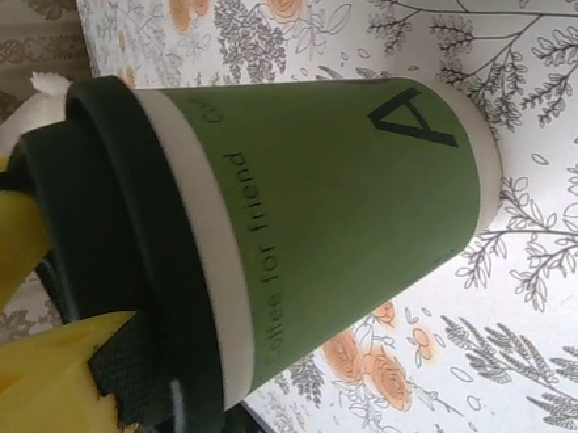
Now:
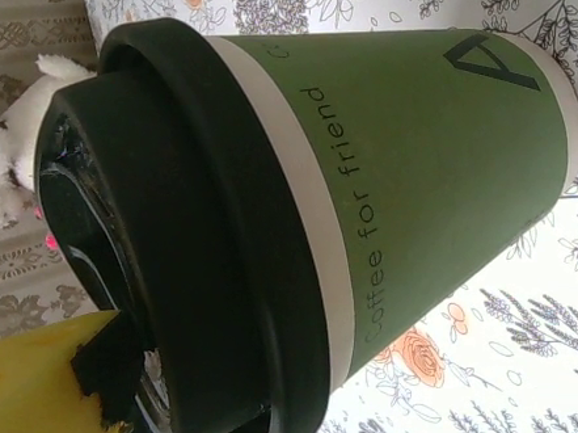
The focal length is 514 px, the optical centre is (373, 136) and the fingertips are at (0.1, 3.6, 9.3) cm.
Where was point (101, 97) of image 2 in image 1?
[55, 146]
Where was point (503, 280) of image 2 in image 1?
[462, 307]
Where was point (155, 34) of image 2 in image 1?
[99, 94]
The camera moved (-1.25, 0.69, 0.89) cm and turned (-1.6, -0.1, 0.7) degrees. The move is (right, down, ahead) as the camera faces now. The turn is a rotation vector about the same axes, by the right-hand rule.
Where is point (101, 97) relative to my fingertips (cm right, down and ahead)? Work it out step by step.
In image 1: (55, 146)
Lens distortion: small
Corrected for the turn = (55, 146) rotated by (1.6, 0.1, -0.7) degrees = (56, 136)
Disparity in x = 56 − 101 = -45 px
Pixels from centre = 56 − 373 = -317 px
Depth = (focal length × move right − pixels from centre × move ahead) / disparity = (514 × (-1.25) − (-317) × 0.89) / (-45) = (-642.5 − (-282.13)) / (-45) = -360.37 / (-45) = 8.0 cm
Right of the camera = (x − centre x) × depth / focal length = (101 − 373) × 8.0 / 514 = -4.2 cm
Down from the camera = (y − centre y) × depth / focal length = (97 − 136) × 8.0 / 514 = -0.6 cm
From the fingertips = (right, down, depth) − fingertips = (-4.2, -0.6, 8.0) − (0.1, 3.6, 9.3) = (-4.3, -4.2, -1.3) cm
Between the fingers? no
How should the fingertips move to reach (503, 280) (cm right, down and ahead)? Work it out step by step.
In image 1: (462, 307)
Lens distortion: small
Corrected for the turn = (462, 307) rotated by (1.6, 0.1, -0.7) degrees = (464, 290)
Disparity in x = 464 − 503 = -39 px
Pixels from centre = 464 − 373 = 91 px
Depth = (focal length × move right − pixels from centre × move ahead) / disparity = (514 × (-1.25) − 91 × 0.89) / (-39) = (-642.5 − 80.99) / (-39) = -723.49 / (-39) = 18.6 cm
Right of the camera = (x − centre x) × depth / focal length = (503 − 373) × 18.6 / 514 = 4.7 cm
Down from the camera = (y − centre y) × depth / focal length = (280 − 136) × 18.6 / 514 = 5.2 cm
From the fingertips = (right, down, depth) − fingertips = (4.7, 5.2, 18.6) − (0.1, 3.6, 9.3) = (4.6, 1.6, 9.3) cm
Between the fingers? no
